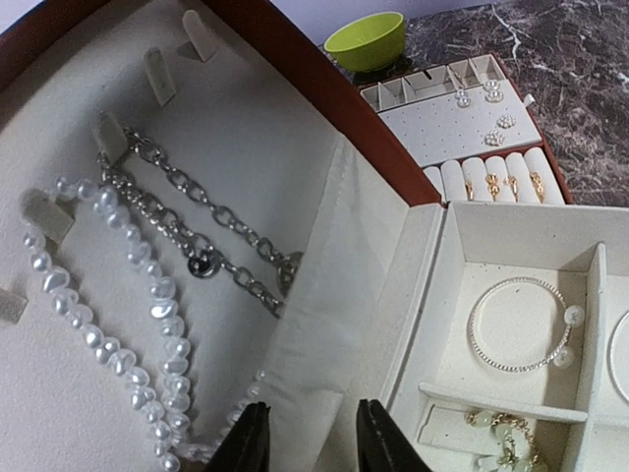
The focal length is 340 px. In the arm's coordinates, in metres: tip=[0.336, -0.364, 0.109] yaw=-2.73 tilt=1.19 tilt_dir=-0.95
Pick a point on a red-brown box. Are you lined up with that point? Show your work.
Red-brown box: at (324, 98)
Where the gripper would land if lowered vertically: (346, 426)
Error right in the picture ~ 0.027 m, after correcting for the viewing angle (in raw pixels, the point is left of the landing spot)
Error up in the picture ~ 0.107 m
Picture right, in the arm's axes = (cos(yaw), sin(yaw)) = (cos(-2.73), sin(-2.73)) = (-0.916, -0.400)
Picture up, in the arm's axes = (-sin(yaw), cos(yaw)) = (0.400, -0.916)
Move = error right * picture right + error up * picture up = 0.027 * (-0.916, -0.400) + 0.107 * (0.400, -0.916) = (0.018, -0.109) m
Goal = tip + move = (0.336, -0.364) + (0.018, -0.109) = (0.354, -0.473) m
Length of the move = sqrt(0.018**2 + (-0.109)**2) = 0.110 m
Lined up (within 0.02 m)? 0.110 >= 0.02, so no
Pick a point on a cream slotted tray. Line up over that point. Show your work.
Cream slotted tray: at (462, 129)
Where the gripper would land if lowered vertically: (346, 426)
Error right in the picture ~ 0.098 m
Error up in the picture ~ 0.195 m
Picture right, in the arm's axes = (cos(yaw), sin(yaw)) = (cos(-2.73), sin(-2.73)) = (-0.916, -0.400)
Picture up, in the arm's axes = (-sin(yaw), cos(yaw)) = (0.400, -0.916)
Move = error right * picture right + error up * picture up = 0.098 * (-0.916, -0.400) + 0.195 * (0.400, -0.916) = (-0.012, -0.218) m
Goal = tip + move = (0.336, -0.364) + (-0.012, -0.218) = (0.324, -0.582) m
Length of the move = sqrt((-0.012)**2 + (-0.218)**2) = 0.218 m
Lined up to begin with (within 0.02 m)? 0.218 >= 0.02, so no
